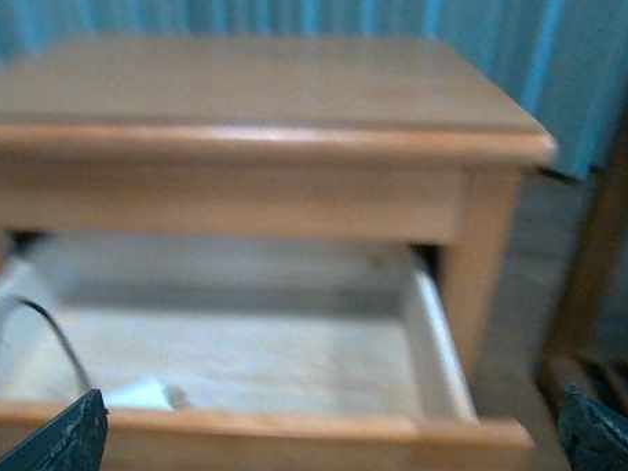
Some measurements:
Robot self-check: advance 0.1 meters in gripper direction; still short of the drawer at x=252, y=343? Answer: Yes.
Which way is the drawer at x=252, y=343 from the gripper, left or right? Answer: Left.
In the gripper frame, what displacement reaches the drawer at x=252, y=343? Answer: Left 0.033 meters, down 0.220 meters and forward 0.315 meters.
